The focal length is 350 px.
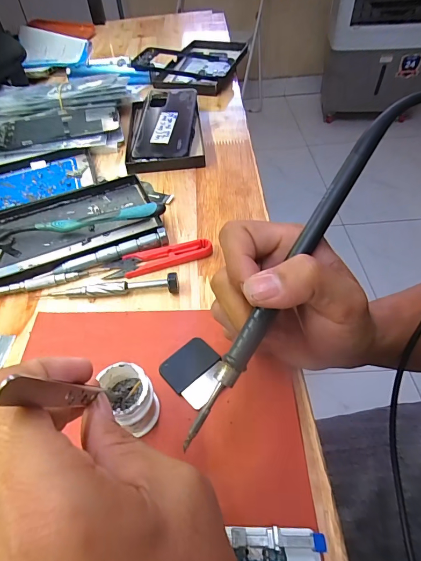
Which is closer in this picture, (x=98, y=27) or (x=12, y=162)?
(x=12, y=162)

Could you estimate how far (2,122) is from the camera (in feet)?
1.472

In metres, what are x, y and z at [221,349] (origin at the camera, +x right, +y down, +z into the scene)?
(0.007, 0.050, 0.259)

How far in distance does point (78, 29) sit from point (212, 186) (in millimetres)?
623

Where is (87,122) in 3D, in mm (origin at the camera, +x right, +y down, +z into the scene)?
(-165, -213, 454)

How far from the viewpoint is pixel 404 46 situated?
4.418 feet

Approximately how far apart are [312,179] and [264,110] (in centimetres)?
56.3

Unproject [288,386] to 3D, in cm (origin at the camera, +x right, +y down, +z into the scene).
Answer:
(5.3, 7.3, 24.4)

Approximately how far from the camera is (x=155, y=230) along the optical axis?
1.079ft

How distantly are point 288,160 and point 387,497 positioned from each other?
1.503 meters

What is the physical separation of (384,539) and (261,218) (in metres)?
0.300

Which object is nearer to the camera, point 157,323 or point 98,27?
point 157,323

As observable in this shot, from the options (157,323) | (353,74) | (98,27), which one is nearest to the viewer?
(157,323)

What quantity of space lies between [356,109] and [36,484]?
1.903 metres

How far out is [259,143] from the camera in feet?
5.501

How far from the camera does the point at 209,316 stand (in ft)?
0.910

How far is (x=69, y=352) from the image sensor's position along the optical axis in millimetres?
258

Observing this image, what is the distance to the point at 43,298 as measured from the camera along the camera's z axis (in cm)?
29.7

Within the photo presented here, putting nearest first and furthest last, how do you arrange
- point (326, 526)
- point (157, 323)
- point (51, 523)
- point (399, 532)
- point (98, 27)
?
1. point (51, 523)
2. point (326, 526)
3. point (157, 323)
4. point (399, 532)
5. point (98, 27)

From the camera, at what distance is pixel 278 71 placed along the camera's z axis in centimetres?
173.3

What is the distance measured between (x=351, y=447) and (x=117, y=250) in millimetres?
284

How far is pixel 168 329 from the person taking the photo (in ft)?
0.878

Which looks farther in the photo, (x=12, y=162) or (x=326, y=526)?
(x=12, y=162)
